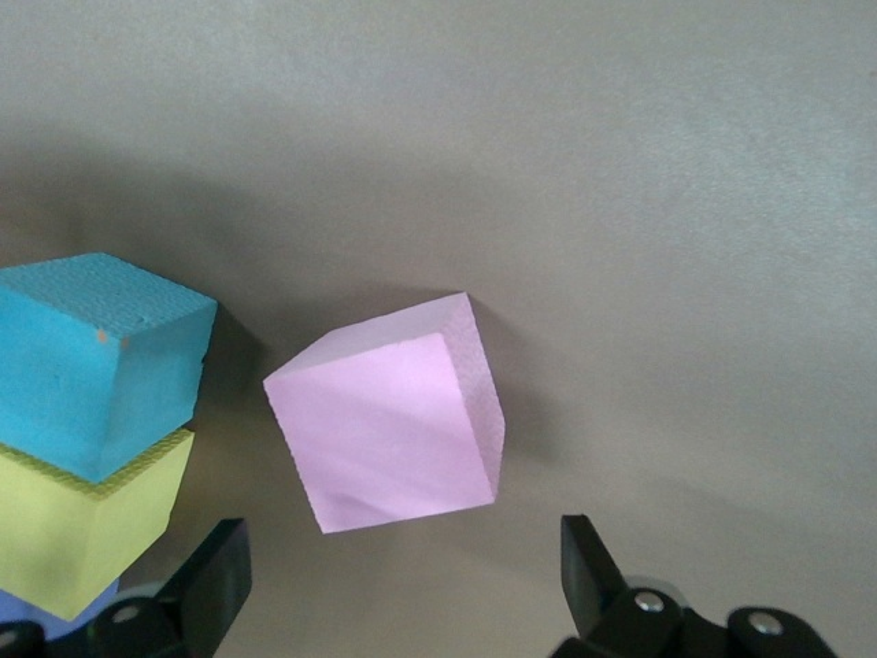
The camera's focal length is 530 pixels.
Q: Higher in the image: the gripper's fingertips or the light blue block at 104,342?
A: The light blue block at 104,342
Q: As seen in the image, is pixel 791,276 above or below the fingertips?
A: Above
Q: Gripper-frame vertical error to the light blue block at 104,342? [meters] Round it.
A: 0.05 meters up
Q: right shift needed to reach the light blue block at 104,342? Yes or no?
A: No
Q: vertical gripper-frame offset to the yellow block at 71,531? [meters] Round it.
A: 0.02 meters down
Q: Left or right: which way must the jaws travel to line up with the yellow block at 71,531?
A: Left
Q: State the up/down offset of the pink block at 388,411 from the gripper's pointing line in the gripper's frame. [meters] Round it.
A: 0.04 meters up
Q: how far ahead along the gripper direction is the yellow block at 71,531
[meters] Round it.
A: 0.03 meters
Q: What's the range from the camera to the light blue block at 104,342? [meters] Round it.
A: 0.17 meters
